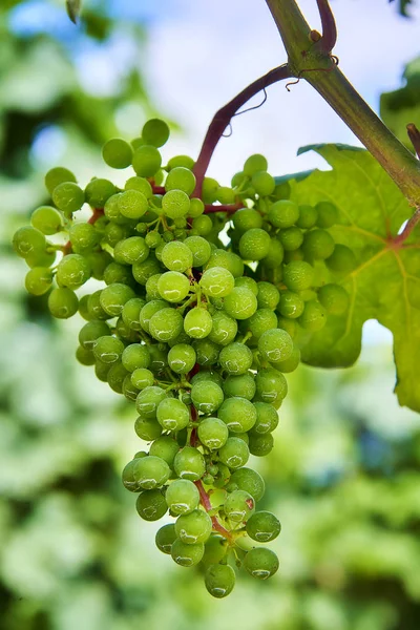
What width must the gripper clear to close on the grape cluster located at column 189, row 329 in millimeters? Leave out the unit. 82
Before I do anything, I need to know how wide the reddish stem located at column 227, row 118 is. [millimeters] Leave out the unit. 5
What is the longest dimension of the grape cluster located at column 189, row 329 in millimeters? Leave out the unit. 141
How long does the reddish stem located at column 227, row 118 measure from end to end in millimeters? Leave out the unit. 51
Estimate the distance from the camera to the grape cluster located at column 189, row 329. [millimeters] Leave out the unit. 322
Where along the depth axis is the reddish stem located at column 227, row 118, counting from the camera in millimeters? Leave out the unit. 370
